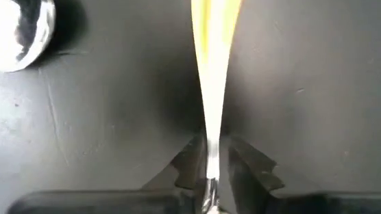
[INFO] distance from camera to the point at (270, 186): 2.4in
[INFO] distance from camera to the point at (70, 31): 4.4in
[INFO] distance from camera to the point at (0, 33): 3.8in
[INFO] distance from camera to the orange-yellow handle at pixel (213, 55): 3.7in
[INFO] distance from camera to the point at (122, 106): 4.7in
